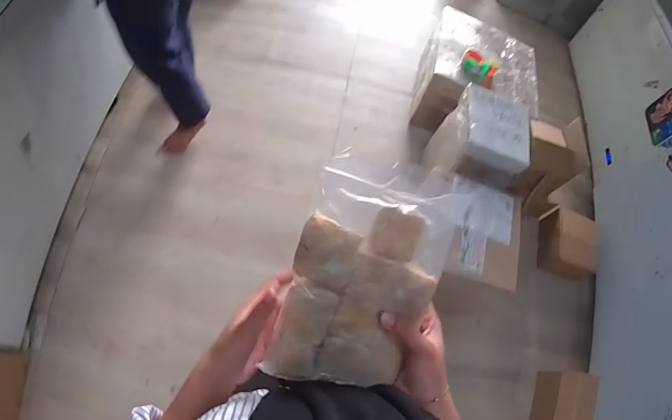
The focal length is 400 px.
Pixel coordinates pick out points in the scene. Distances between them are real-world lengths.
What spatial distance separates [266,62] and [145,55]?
1.960 ft

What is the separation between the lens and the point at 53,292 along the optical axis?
124.5cm

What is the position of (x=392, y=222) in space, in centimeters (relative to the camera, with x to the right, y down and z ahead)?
(5.0, 1.0, 35.3)

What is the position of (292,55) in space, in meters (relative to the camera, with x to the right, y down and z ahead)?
(-0.181, -0.705, 1.721)

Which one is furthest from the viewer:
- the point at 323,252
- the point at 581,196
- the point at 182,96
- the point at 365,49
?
the point at 365,49

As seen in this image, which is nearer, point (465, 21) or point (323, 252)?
point (323, 252)

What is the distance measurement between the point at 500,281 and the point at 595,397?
0.806 meters

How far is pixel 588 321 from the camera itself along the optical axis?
1.484 meters

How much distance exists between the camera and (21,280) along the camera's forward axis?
3.720ft

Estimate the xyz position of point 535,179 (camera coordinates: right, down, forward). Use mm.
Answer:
(767, -132, 1412)

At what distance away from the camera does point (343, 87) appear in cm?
175.7

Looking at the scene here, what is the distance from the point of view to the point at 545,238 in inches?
61.64

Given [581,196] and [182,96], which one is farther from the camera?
[581,196]

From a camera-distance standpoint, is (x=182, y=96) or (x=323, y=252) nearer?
(x=323, y=252)

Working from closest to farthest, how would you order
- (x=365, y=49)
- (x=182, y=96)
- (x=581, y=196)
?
(x=182, y=96) → (x=581, y=196) → (x=365, y=49)

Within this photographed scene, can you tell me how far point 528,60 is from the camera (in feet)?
5.273

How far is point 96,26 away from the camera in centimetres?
98.1

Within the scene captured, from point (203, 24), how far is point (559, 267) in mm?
2021

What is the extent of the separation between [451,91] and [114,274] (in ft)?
4.745

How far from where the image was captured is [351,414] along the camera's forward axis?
0.252 metres

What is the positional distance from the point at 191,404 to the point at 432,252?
0.277m

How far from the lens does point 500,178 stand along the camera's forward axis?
1.298m

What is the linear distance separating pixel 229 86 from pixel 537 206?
1427 mm
